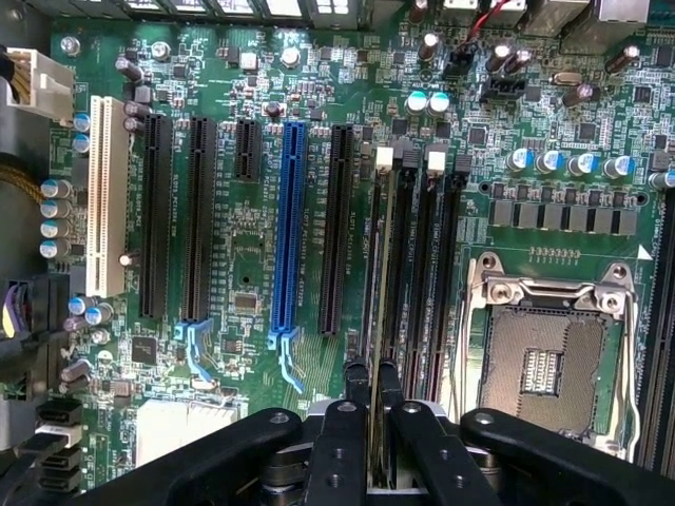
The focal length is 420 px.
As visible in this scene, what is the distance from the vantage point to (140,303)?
18.6cm

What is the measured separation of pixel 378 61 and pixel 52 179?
0.15m

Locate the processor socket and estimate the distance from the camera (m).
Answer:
(548, 359), 0.182 m

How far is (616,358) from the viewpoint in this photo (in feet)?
0.60

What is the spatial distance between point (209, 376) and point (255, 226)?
0.07 m

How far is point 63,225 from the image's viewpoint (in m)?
0.19

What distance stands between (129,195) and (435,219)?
138 mm

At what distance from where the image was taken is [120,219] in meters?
0.19

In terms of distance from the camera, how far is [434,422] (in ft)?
0.34

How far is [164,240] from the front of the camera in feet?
0.62

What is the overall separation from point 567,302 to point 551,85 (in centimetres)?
9.3

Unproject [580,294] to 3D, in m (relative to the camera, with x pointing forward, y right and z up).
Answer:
(0.178, 0.106, -0.016)

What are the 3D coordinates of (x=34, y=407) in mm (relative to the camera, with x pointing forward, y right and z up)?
(197, -145, -72)

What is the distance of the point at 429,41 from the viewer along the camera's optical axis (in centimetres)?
16.5

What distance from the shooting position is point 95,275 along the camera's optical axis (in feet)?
0.59

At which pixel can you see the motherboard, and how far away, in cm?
(244, 85), 18.3 cm
